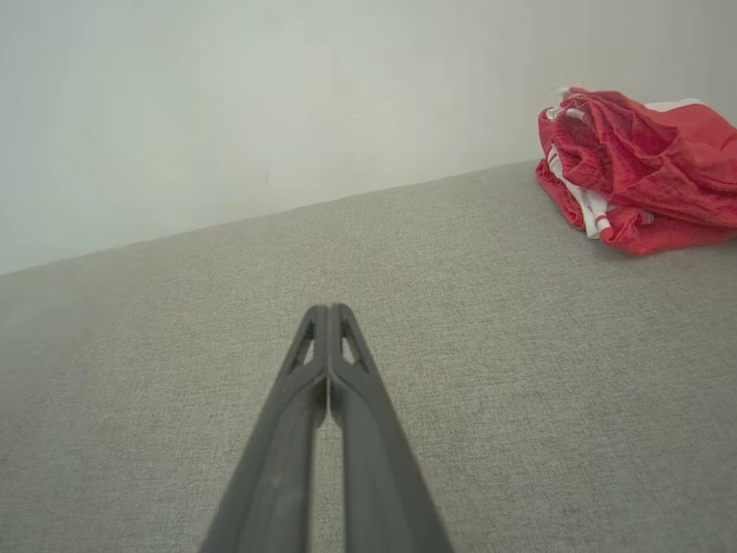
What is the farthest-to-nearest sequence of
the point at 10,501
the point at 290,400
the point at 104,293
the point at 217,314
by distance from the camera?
1. the point at 104,293
2. the point at 217,314
3. the point at 10,501
4. the point at 290,400

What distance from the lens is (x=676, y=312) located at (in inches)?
8.86

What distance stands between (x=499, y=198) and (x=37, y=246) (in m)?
0.809

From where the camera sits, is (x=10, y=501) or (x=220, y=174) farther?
(x=220, y=174)

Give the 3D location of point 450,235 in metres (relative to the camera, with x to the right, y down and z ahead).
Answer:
(0.069, -0.035, 0.329)

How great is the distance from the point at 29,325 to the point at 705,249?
0.553 meters

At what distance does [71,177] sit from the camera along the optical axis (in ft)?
1.962

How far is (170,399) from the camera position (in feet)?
0.748

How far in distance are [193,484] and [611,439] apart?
0.201 metres

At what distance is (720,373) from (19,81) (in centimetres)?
84.7

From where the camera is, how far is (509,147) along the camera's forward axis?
2.031ft

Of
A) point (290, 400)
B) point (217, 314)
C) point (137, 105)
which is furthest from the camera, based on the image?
point (137, 105)

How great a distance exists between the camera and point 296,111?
571 millimetres

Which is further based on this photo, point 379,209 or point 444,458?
point 379,209

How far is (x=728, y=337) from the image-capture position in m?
0.207

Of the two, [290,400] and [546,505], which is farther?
[546,505]

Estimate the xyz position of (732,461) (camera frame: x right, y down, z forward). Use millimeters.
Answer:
(151, 77, 161)

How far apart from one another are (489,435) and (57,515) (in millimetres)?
227

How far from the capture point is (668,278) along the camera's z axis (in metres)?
0.248

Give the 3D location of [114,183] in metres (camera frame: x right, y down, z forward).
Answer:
(-0.433, -0.160, 0.610)

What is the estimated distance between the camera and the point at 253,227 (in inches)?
16.80

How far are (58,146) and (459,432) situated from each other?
73.2 cm

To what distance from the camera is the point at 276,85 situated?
0.550 metres
